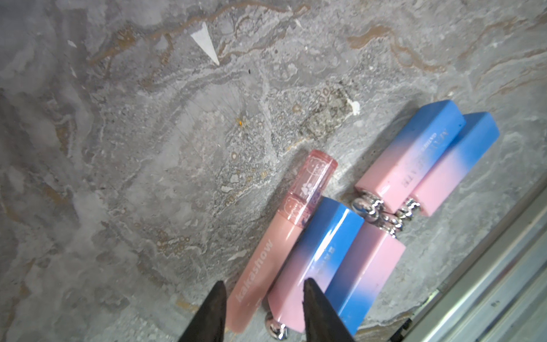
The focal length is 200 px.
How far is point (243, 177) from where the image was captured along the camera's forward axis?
0.113m

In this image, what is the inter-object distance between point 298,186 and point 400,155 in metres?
0.062

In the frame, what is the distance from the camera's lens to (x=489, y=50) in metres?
0.148

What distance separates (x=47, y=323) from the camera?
0.094 meters

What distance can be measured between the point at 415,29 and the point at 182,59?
0.143 m

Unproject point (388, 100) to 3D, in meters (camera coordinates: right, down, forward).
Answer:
(0.074, -0.042, 0.132)

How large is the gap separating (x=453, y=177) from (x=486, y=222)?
0.074 meters

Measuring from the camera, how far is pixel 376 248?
0.384 feet

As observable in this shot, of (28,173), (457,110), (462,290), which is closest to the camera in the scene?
(28,173)

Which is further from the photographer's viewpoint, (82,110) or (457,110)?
(457,110)

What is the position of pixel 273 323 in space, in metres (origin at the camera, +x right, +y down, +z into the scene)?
(0.000, 0.080, 0.111)

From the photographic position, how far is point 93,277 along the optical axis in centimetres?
9.8

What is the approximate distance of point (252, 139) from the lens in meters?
0.113

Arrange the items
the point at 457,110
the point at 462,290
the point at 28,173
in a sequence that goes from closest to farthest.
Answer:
the point at 28,173
the point at 457,110
the point at 462,290

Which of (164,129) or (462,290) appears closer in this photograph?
(164,129)

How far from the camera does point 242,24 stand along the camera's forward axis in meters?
0.107

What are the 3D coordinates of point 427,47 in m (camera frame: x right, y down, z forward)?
(0.100, -0.075, 0.136)

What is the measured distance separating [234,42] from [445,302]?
0.228 metres

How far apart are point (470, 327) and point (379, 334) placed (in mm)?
88

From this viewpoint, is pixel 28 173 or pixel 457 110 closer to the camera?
pixel 28 173

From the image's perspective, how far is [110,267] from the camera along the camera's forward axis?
9.9 cm

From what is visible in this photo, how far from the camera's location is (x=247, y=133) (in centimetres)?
11.2
